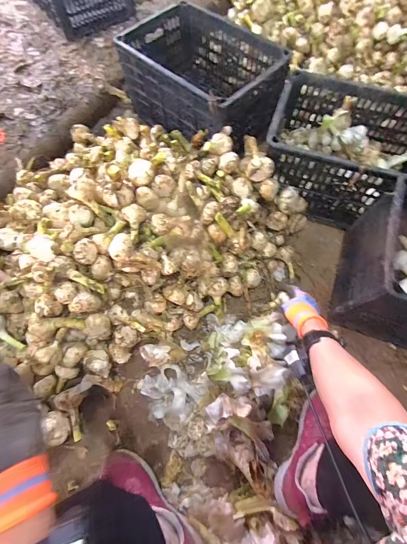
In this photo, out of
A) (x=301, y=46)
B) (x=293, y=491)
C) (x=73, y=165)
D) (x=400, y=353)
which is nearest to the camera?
(x=293, y=491)

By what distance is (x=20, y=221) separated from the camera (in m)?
0.66

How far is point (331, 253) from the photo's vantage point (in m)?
0.78

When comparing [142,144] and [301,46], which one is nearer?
[142,144]

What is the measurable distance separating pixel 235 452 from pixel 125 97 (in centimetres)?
103.4

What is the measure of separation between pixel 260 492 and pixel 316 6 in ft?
4.48

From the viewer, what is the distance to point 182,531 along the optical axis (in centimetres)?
46.0

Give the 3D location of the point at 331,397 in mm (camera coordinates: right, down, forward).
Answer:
(177, 174, 371)

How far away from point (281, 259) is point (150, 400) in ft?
1.58

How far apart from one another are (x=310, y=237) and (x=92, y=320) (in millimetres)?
628

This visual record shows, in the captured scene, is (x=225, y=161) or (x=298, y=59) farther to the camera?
(x=298, y=59)

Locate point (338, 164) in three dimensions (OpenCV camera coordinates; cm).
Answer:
(29.8, -23.7, 59.2)

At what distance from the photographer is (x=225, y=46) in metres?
0.78

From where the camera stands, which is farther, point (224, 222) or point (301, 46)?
point (301, 46)

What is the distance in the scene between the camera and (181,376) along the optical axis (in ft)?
2.05

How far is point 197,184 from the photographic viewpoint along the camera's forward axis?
65.0 centimetres

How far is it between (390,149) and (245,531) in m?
0.98

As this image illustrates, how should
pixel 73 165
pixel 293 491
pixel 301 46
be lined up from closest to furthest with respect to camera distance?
pixel 293 491
pixel 73 165
pixel 301 46

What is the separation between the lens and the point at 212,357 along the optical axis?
637mm

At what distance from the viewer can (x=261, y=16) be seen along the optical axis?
0.90 metres

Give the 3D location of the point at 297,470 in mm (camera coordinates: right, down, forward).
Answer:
(172, 360, 489)

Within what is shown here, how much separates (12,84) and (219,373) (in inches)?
40.24

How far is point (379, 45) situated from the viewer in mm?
818
